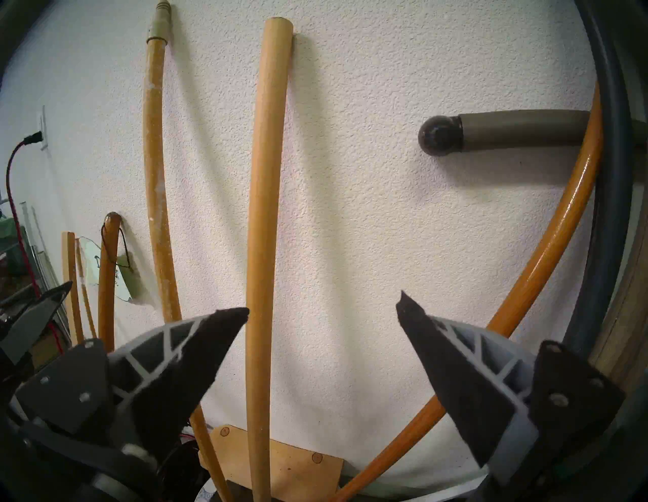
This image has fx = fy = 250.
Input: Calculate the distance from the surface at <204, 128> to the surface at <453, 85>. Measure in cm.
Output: 30.4 centimetres
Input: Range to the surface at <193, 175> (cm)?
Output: 34.8 centimetres
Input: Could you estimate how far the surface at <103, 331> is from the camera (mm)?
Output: 400 millimetres
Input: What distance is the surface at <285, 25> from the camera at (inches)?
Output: 8.6 inches
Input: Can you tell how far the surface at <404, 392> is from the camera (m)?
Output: 0.386 metres
